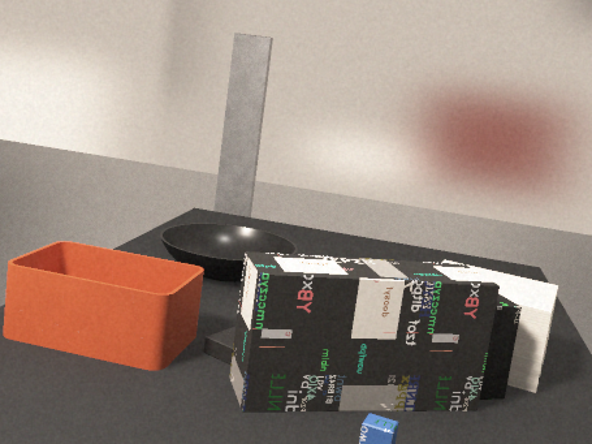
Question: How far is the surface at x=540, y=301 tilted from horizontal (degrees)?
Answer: 1 degree

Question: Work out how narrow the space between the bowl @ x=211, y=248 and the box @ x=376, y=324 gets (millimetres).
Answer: 197 millimetres

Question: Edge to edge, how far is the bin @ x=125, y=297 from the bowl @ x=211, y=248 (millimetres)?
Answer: 113 millimetres

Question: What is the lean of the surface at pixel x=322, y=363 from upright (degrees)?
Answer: 0 degrees

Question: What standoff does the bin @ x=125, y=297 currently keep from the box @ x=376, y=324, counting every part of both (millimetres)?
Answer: 51 millimetres

